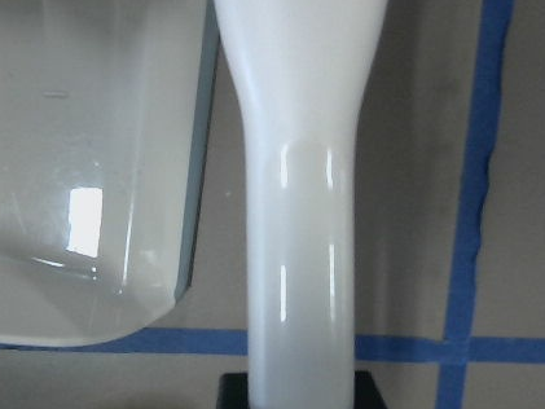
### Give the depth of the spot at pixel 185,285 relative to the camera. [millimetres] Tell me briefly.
I'd say 211 mm.

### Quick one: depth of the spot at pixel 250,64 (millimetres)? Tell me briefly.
About 122 mm.

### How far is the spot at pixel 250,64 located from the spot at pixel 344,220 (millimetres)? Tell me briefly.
My estimate is 38 mm.

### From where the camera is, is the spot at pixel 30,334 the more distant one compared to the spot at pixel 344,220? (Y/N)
Y

